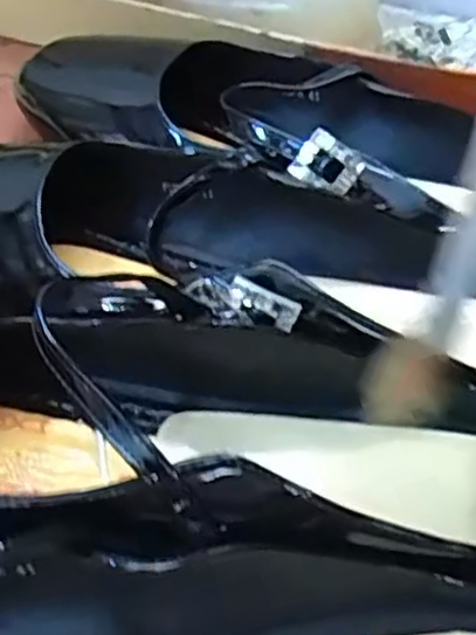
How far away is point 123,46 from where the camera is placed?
1.236 ft

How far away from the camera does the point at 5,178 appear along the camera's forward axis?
1.051ft

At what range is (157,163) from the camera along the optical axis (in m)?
0.31

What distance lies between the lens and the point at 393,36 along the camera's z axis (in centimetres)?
43.8

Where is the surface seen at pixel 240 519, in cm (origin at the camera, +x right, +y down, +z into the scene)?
(0.0, 5.2, 20.6)

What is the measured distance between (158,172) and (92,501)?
0.16 meters

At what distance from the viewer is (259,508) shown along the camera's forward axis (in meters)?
0.21

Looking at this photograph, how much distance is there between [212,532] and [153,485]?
0.76 inches

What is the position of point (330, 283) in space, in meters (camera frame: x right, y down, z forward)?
(0.034, -0.012, 0.303)

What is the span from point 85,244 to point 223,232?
2.24 inches

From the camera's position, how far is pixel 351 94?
34.5cm

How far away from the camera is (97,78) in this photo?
14.42 inches

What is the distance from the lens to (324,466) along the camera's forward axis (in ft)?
0.83

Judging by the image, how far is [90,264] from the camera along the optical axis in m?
0.32

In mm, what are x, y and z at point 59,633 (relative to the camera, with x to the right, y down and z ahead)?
(-49, 86, 213)
